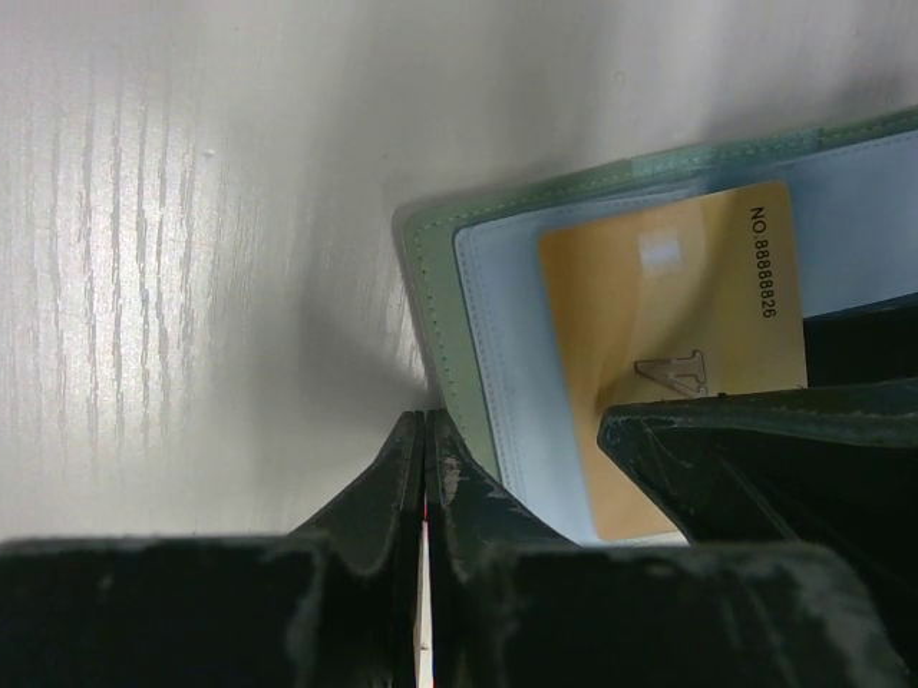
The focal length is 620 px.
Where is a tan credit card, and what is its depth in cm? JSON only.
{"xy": [672, 275], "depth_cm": 14.0}
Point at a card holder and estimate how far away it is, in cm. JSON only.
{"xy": [908, 199], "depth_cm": 15.5}
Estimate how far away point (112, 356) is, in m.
0.131
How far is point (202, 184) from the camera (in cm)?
12.7
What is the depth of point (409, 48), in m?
0.130
